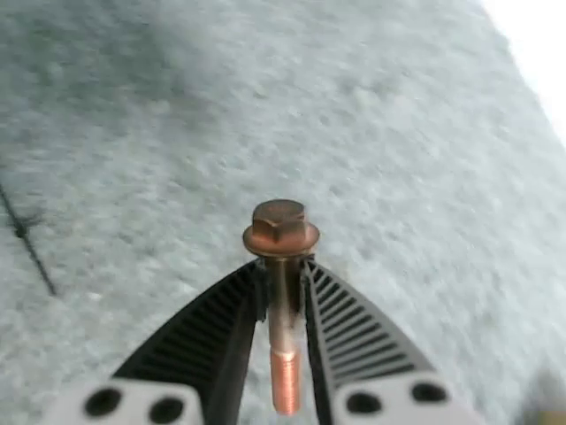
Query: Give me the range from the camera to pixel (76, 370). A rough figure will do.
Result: 0.19 m
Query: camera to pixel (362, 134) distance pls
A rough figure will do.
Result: 0.28 m
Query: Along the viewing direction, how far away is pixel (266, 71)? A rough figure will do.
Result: 0.26 m
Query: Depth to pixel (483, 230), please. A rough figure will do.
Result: 0.32 m
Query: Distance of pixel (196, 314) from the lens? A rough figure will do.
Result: 0.10 m
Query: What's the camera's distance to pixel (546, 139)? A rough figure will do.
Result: 0.37 m
